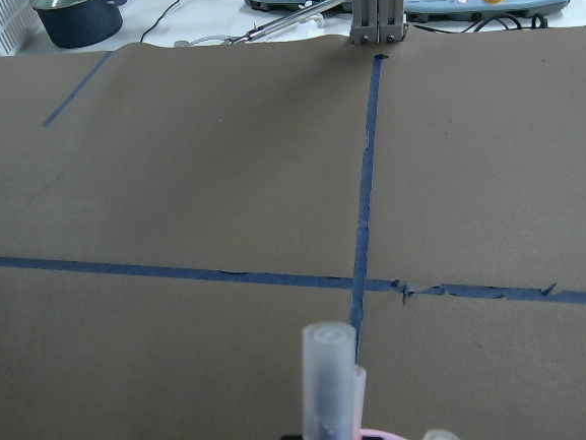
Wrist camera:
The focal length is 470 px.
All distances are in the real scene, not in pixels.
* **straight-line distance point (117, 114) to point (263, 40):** 15 in
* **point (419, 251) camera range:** 14 in
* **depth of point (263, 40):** 34 in
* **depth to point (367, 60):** 23 in
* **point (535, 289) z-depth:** 13 in
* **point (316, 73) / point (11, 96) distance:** 17 in
